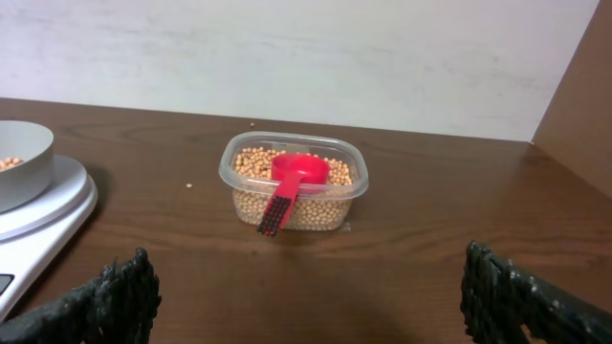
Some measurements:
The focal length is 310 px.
Tell me if the red scoop is further right than the fingers. Write 1 for yes and 0 for no.
=> 0
How should I move, left or right, to get my gripper in line with the white scale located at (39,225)?
=> left
Tell me how much farther the gripper must advance to line up with the white scale. Answer in millimeters.
=> approximately 161mm
Robot, how far forward along the approach axis is the red scoop from your fingertips? Answer in millimeters.
=> approximately 203mm
